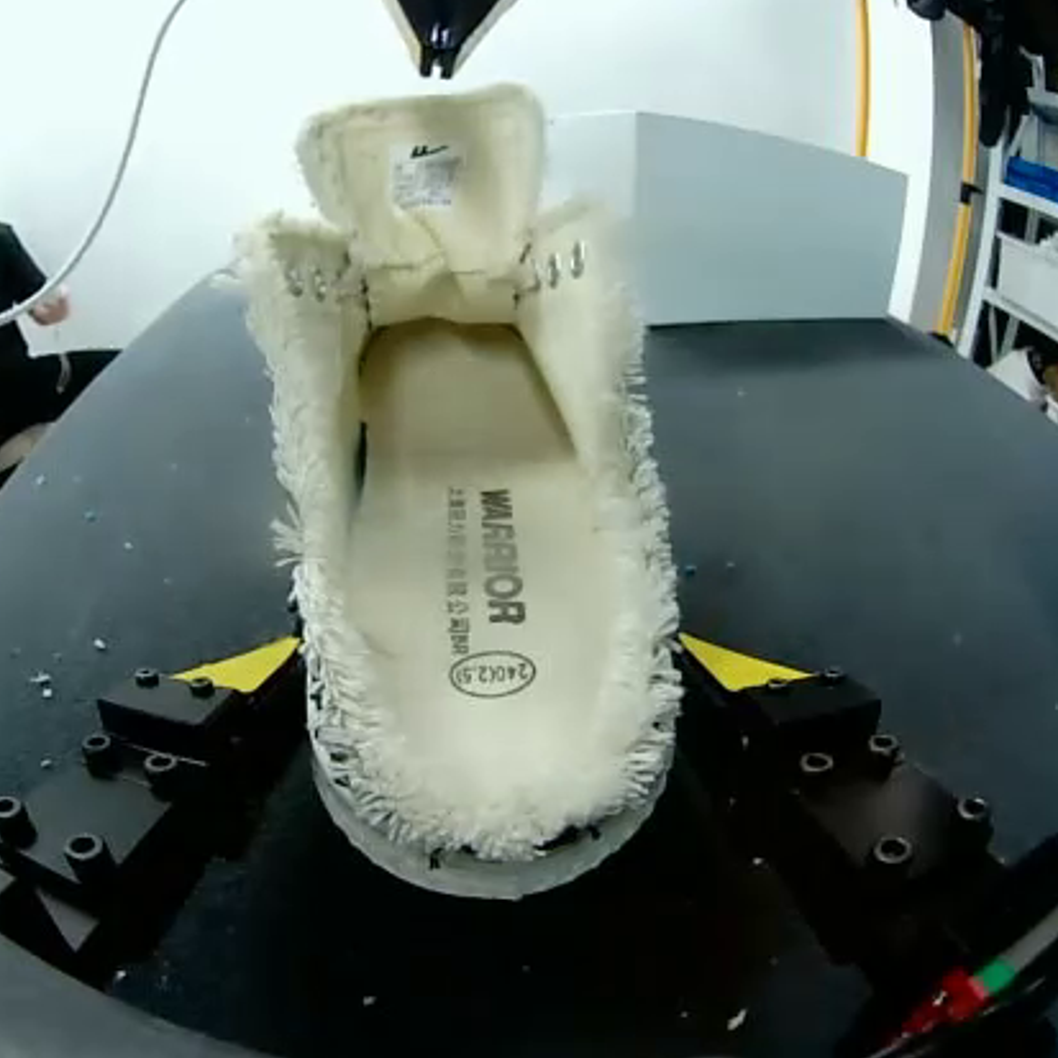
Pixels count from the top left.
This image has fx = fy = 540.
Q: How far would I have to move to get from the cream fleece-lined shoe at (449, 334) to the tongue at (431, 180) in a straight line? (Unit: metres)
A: 0.056 meters
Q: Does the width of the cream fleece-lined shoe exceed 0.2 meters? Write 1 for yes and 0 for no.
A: 0
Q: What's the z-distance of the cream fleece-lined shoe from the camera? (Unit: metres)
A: 0.192 meters
